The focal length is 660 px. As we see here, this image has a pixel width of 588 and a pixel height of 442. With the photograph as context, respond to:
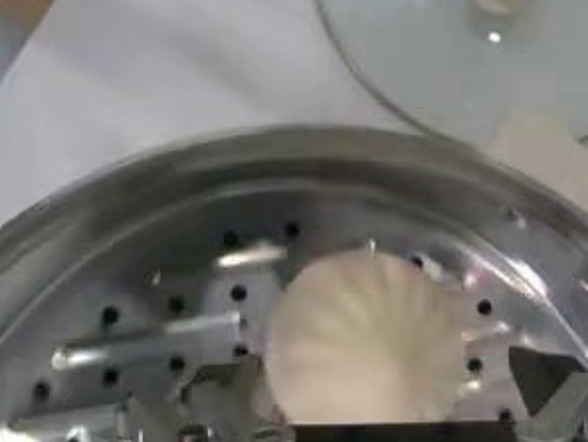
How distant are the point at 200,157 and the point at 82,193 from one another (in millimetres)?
34

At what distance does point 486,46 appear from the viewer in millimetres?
441

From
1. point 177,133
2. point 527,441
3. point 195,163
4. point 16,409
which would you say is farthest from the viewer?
point 177,133

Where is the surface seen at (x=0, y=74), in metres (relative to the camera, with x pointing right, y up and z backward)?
(-0.400, 0.202, -0.957)

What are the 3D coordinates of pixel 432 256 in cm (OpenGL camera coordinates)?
(5.7, -1.5, -26.4)

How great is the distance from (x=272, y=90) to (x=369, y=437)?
307 millimetres

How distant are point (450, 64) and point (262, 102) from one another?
0.427ft

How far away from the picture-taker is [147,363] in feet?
0.834

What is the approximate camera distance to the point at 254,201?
263mm

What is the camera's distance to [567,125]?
1.438ft

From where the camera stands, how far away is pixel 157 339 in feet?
0.838

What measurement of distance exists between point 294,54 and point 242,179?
228mm

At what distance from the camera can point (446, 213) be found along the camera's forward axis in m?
0.243

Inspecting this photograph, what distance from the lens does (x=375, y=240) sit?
0.269 metres

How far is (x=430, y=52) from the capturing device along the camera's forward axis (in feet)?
1.439

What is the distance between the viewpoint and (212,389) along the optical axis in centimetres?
18.2

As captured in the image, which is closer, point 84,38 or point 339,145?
point 339,145

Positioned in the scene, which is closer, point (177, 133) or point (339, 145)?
point (339, 145)

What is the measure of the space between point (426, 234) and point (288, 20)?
0.231 metres

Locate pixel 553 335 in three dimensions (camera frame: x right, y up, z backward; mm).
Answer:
(108, -48, -263)

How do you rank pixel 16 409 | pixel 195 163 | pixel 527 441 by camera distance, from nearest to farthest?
pixel 527 441
pixel 195 163
pixel 16 409

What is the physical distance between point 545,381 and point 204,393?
10.3 cm
